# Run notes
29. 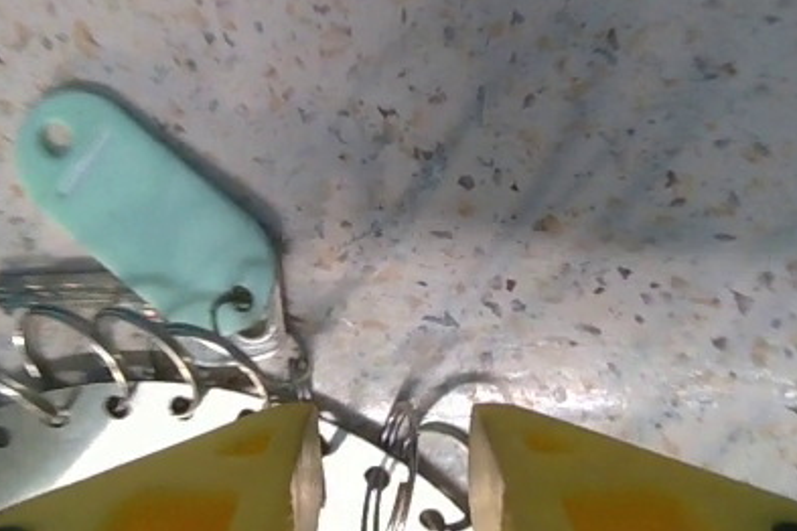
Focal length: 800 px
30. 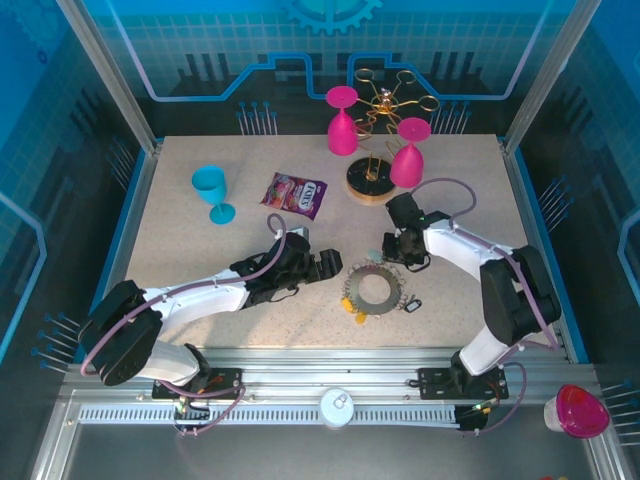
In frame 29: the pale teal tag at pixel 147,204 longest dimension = 50 millimetres
